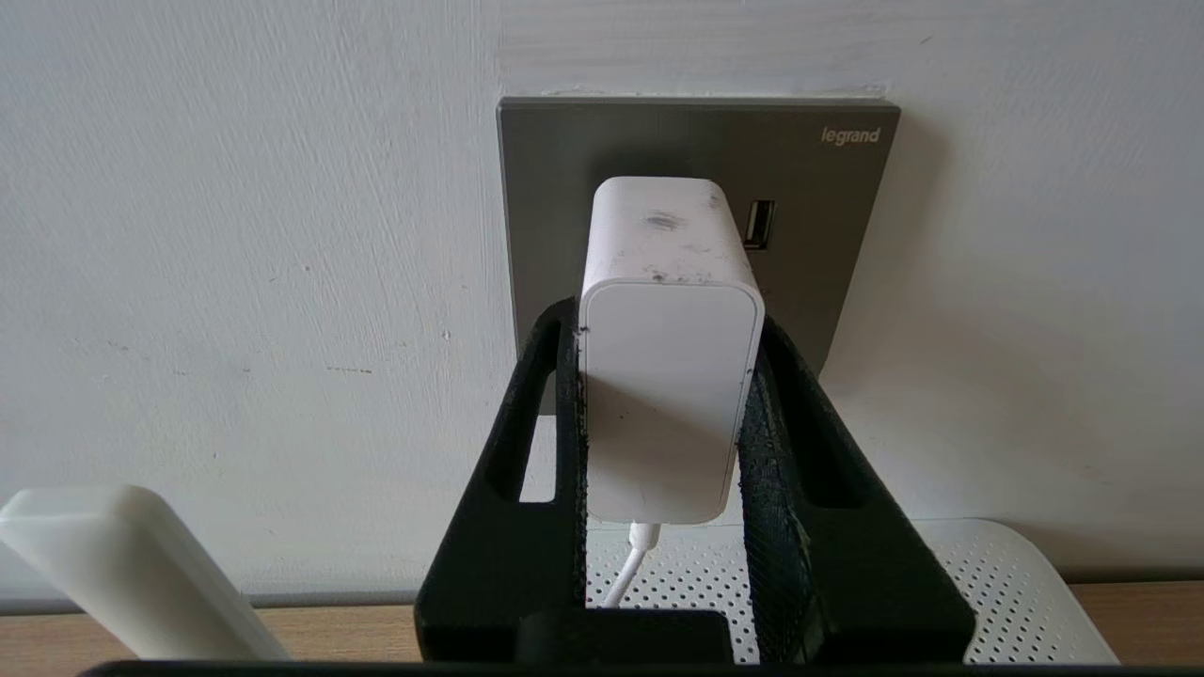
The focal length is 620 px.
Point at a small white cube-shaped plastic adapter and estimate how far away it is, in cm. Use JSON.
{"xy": [669, 375], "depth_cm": 10.3}
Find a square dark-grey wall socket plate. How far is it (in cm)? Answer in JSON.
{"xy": [828, 227], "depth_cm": 14.4}
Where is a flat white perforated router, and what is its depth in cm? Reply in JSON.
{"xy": [987, 583], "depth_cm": 20.1}
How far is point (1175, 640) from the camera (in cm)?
21.4
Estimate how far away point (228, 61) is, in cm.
12.8
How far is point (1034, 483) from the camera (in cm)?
21.5
